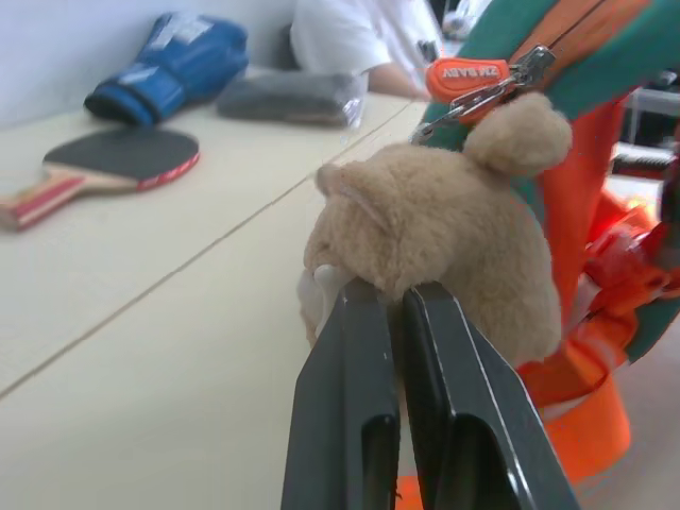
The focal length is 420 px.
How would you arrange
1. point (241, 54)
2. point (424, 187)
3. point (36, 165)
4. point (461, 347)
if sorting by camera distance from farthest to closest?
point (241, 54) → point (36, 165) → point (424, 187) → point (461, 347)

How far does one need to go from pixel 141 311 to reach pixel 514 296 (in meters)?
0.237

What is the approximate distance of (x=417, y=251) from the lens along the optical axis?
0.088 meters

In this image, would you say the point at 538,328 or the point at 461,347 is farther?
the point at 538,328

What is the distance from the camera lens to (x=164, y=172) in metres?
0.399

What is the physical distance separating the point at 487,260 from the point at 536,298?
1.9 centimetres

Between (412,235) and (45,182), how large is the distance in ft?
1.308

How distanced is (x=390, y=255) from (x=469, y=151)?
0.141ft

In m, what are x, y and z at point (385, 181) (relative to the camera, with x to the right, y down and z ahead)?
(0.010, -0.017, 0.095)

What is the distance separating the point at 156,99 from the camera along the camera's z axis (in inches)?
20.33

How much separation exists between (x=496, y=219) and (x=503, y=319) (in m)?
0.025

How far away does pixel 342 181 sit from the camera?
96 mm

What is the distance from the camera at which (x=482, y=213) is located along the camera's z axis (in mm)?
101

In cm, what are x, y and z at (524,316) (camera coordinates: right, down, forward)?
(4.7, 1.5, 10.7)

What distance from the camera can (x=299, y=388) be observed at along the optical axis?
0.065 m

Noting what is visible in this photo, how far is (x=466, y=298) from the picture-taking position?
102 millimetres

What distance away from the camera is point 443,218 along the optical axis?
95mm

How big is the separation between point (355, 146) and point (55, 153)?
1.063 feet

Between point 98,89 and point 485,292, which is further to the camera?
point 98,89

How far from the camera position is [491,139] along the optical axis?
0.104m

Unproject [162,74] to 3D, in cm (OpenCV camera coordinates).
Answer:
(-23.2, -23.7, 54.1)

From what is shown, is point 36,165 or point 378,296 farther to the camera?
point 36,165

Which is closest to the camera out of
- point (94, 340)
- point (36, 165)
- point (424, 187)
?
point (424, 187)
